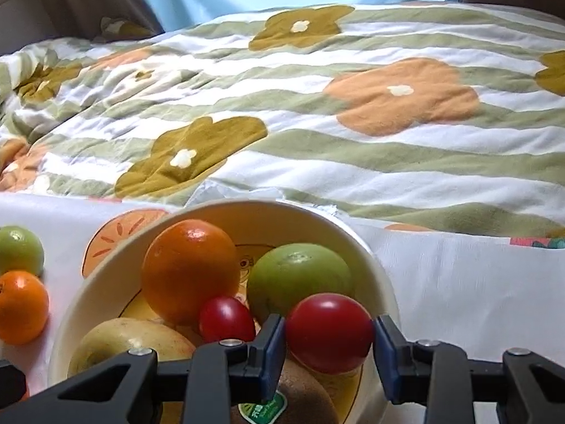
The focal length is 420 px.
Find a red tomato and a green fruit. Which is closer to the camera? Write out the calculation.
Red tomato: at (329, 332), depth ≈ 13.1 cm
Green fruit: at (15, 250), depth ≈ 26.9 cm
Depths: 13.1 < 26.9
Answer: red tomato
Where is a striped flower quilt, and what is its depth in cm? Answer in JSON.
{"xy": [376, 117], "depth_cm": 69.0}
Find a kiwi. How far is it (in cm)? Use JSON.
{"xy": [292, 402], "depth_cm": 16.0}
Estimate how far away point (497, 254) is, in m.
0.24
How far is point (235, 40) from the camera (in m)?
1.08
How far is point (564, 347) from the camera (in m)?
0.19
